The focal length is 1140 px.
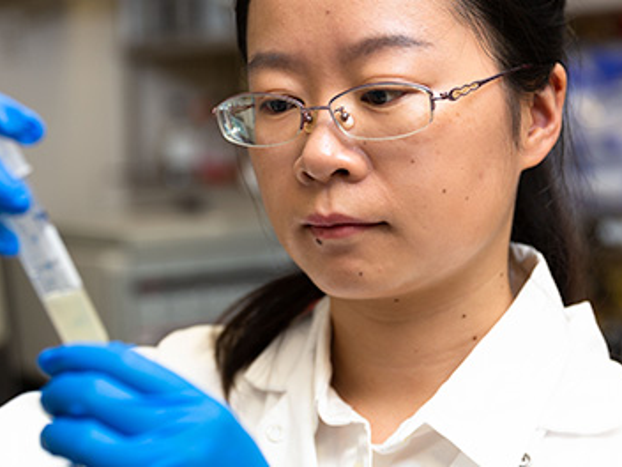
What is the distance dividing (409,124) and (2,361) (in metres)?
2.36

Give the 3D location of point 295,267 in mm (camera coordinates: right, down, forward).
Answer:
(-18, 41, 1350)

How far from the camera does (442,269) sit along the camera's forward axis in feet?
3.47

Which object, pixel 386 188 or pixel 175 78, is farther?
pixel 175 78

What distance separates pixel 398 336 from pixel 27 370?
2.38m

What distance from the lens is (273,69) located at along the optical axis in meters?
1.05

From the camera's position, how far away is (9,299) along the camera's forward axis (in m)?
3.15

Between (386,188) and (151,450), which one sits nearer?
(151,450)

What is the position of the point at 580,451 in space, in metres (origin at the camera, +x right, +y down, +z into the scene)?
(0.25, 0.20, 1.08)

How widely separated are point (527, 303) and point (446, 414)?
0.16 metres

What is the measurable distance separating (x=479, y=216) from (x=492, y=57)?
0.49 ft

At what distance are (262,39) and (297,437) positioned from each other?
38cm

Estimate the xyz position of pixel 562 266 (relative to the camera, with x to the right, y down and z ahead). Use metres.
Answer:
(0.28, 0.04, 1.31)

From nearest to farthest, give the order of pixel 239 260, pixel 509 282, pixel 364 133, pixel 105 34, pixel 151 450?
pixel 151 450, pixel 364 133, pixel 509 282, pixel 239 260, pixel 105 34

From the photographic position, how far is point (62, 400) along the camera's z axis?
2.61 ft

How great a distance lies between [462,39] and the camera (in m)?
1.05

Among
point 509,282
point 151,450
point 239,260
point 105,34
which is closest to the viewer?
point 151,450

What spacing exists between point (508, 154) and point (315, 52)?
211 millimetres

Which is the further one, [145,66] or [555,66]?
[145,66]

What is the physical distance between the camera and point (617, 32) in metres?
2.74

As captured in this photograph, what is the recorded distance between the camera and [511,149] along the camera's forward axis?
109cm

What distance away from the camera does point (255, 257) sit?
11.3 feet

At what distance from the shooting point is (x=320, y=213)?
1.01 m
